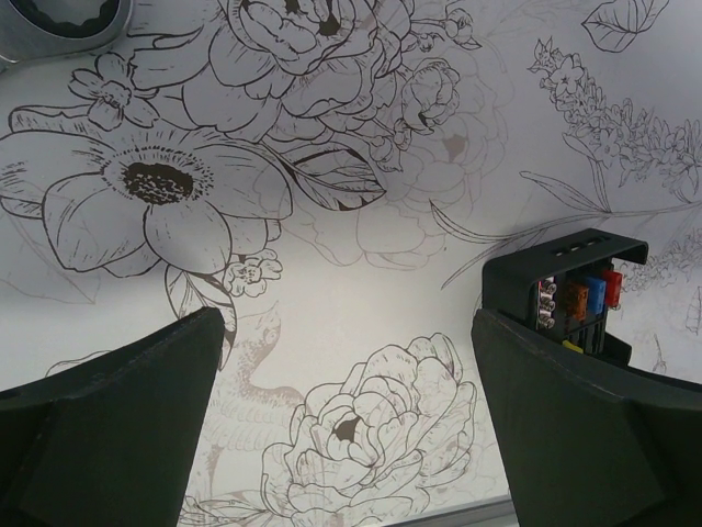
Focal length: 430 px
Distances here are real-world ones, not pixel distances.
Q: how far between the point at (x=636, y=202) and the point at (x=256, y=67)
Roughly is fine. Reply in plain English.
A: The actual distance between the point at (x=636, y=202) and the point at (x=256, y=67) is close to 245 mm.
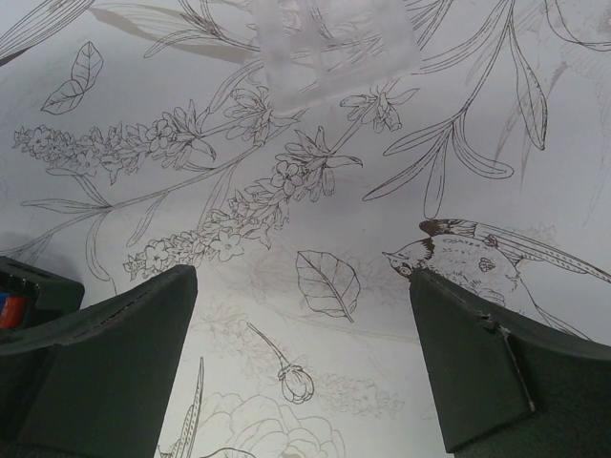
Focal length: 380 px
Q: how far between the point at (x=537, y=342) and the point at (x=20, y=335)
Roughly is fine. Reply in plain English.
A: The actual distance between the point at (x=537, y=342) and the point at (x=20, y=335) is close to 107 mm.
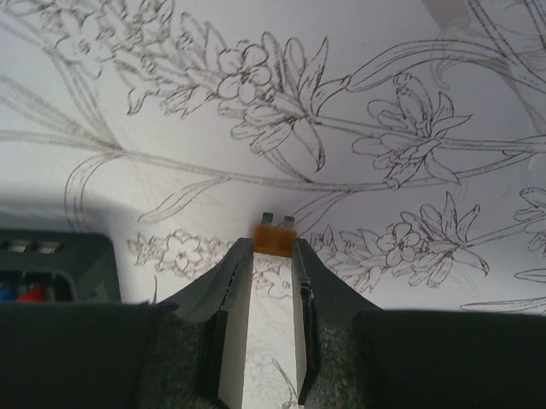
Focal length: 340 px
Q: how far between the point at (x=277, y=199) and the point at (x=120, y=138)
Roughly is fine. Reply in plain English.
A: The actual distance between the point at (x=277, y=199) and the point at (x=120, y=138) is close to 71 mm.
